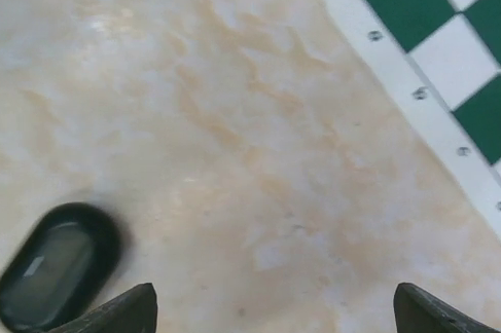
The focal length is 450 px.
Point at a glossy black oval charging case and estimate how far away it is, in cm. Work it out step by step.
Location: (61, 267)
Edge pixels: (22, 246), (94, 297)
Apparent size = √((94 − 22)² + (297 − 246)²) = 88 px
True size ≈ 3.8 cm
Depth = focal length × true size ÷ apparent size = 450 × 3.8 ÷ 88 = 19.4 cm
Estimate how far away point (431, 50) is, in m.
0.229
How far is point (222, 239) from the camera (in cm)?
22.0
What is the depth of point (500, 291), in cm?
24.0
